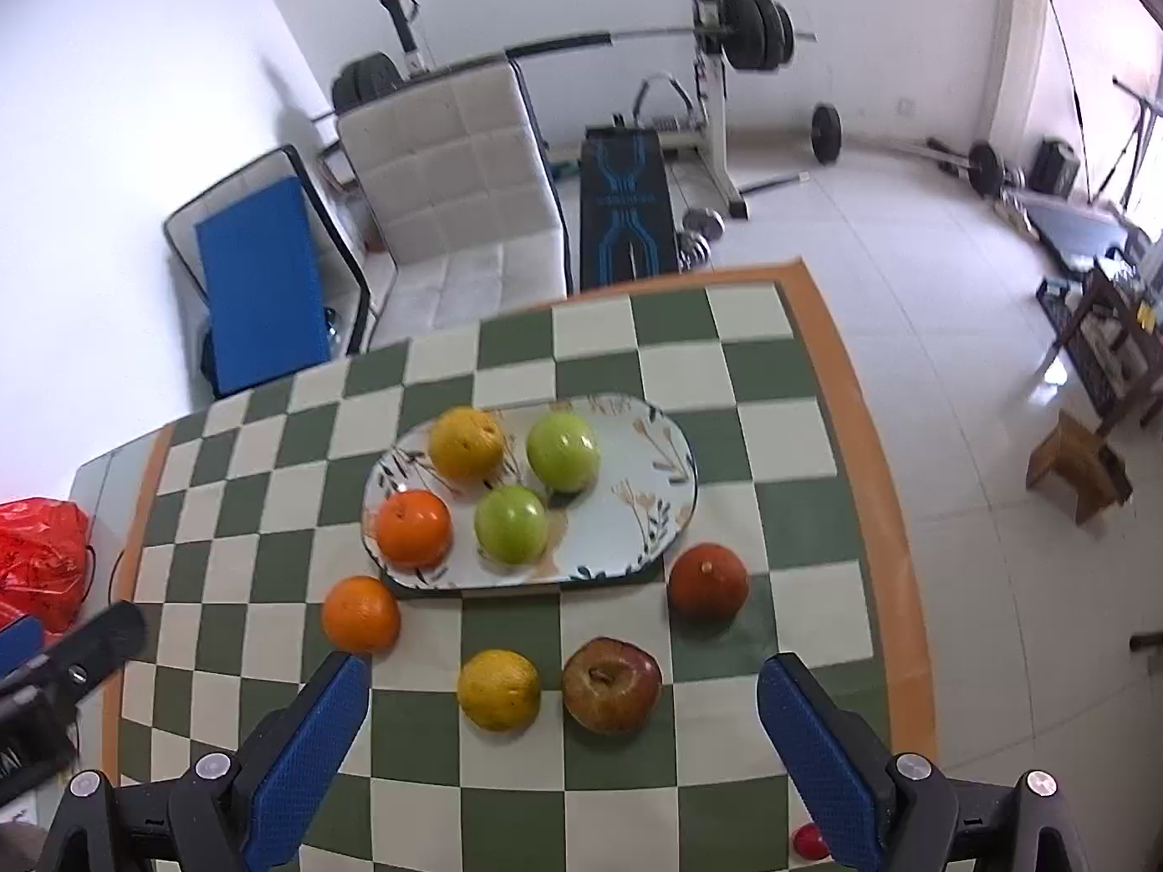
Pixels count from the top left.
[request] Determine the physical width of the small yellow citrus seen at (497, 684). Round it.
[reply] Around 5 centimetres
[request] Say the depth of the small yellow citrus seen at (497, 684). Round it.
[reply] Around 31 centimetres
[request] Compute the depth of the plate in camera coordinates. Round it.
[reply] Around 38 centimetres
